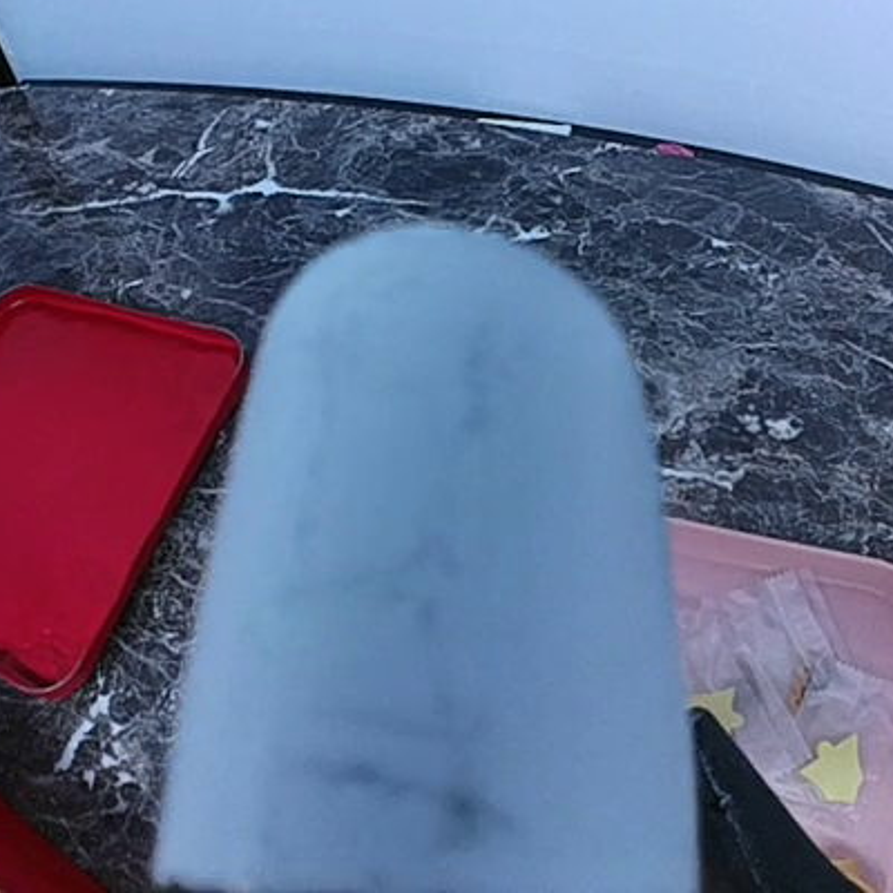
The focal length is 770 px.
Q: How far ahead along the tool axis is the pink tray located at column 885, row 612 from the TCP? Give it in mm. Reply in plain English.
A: The approach depth from the fingertips to the pink tray located at column 885, row 612 is about 125 millimetres.
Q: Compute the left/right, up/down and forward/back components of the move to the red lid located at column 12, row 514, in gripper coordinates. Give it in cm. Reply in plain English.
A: In the end effector's own frame, reaching the red lid located at column 12, row 514 takes a move of 23.2 centimetres left, 10.4 centimetres down and 17.2 centimetres forward.
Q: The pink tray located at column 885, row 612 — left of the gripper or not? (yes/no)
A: No
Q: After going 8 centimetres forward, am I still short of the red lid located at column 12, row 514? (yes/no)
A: Yes
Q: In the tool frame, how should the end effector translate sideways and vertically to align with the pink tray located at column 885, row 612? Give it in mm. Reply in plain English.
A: In the gripper's frame, pointing the fingers straight at the pink tray located at column 885, row 612 calls for a shift of 137 millimetres right and 107 millimetres down.
